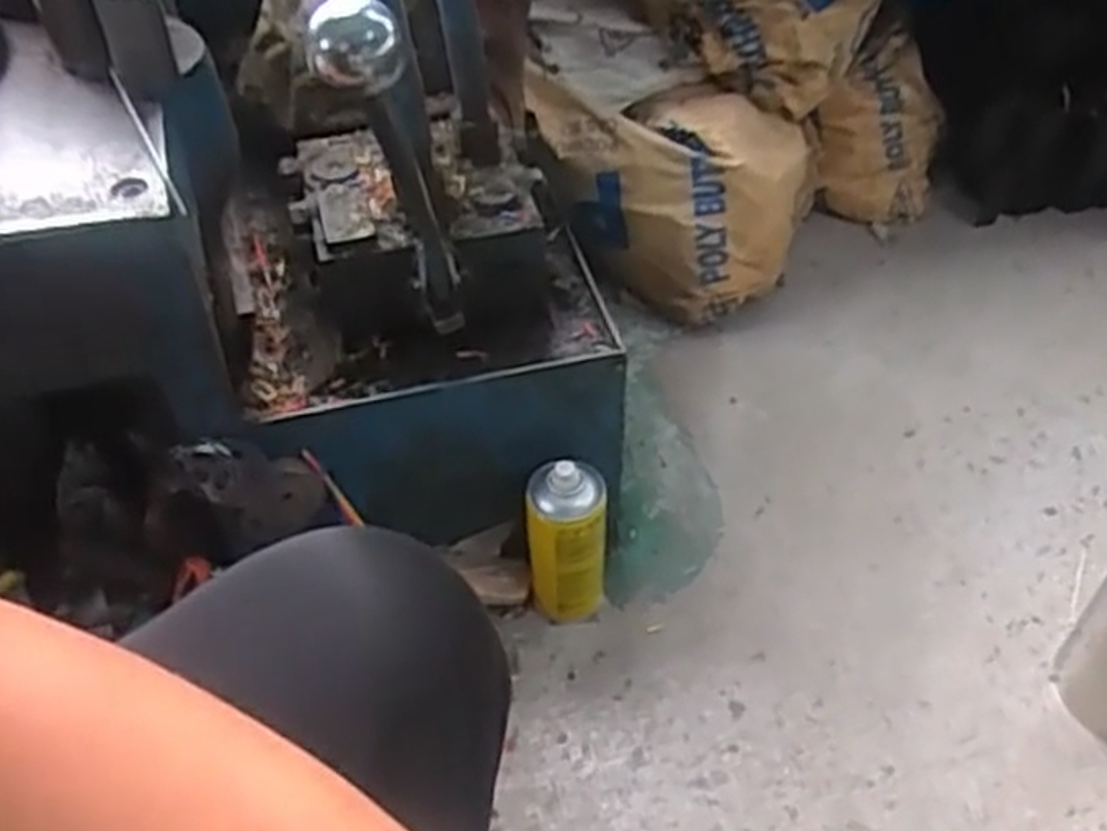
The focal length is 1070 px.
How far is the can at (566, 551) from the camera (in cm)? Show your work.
Edges: (566, 459), (566, 623)
True span ≈ 14.0 cm
Apparent span = 623 − 459 = 164 px
Depth = focal length × true span ÷ apparent span = 1070 × 14.0 ÷ 164 = 91.3 cm
